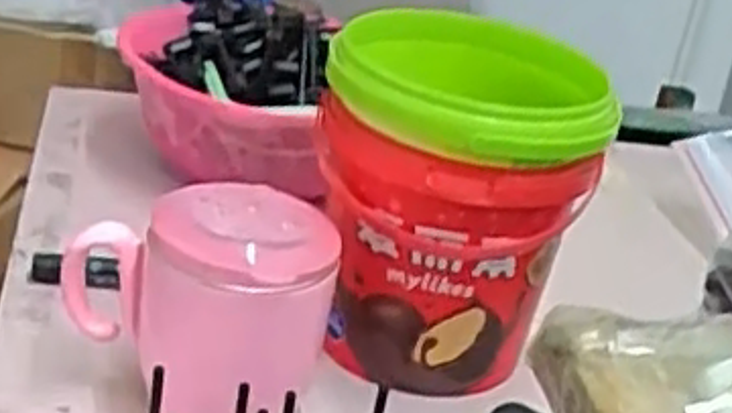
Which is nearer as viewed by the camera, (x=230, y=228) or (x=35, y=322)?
(x=230, y=228)

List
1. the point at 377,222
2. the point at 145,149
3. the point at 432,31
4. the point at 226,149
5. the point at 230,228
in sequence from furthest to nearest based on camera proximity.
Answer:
the point at 145,149 → the point at 226,149 → the point at 432,31 → the point at 377,222 → the point at 230,228

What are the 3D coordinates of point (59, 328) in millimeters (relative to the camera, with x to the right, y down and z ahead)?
(-143, 57, 566)

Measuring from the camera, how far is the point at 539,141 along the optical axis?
0.496 m

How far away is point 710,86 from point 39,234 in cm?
142.7

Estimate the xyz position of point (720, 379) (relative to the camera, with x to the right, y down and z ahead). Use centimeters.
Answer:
(9.6, 4.7, 31.4)

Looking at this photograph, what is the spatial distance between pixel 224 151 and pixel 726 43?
53.08 inches

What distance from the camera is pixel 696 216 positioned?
0.793 meters

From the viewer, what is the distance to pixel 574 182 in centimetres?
52.0

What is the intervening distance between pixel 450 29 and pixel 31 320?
248 millimetres

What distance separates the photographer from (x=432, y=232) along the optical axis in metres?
0.519

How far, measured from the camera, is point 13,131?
154.1 centimetres

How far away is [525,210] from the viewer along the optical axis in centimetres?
51.5

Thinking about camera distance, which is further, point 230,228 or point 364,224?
point 364,224

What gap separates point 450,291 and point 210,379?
116 mm

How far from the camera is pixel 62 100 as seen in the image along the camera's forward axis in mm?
803

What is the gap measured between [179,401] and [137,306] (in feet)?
0.190

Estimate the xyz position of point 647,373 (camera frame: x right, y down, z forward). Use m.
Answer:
(0.080, 0.048, 0.333)

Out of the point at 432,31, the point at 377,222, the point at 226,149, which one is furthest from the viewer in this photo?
the point at 226,149

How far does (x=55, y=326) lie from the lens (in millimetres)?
568

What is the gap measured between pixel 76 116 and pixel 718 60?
4.293 feet

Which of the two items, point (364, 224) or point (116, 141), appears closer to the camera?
point (364, 224)

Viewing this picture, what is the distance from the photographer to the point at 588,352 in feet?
1.118
